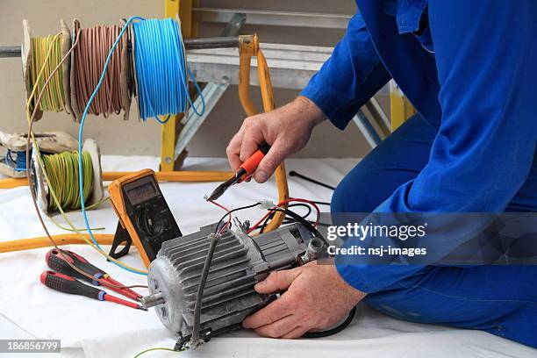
Operator: Find the depth of the screwdriver located at (81, 289). Measure in m.
Robot: 1.50
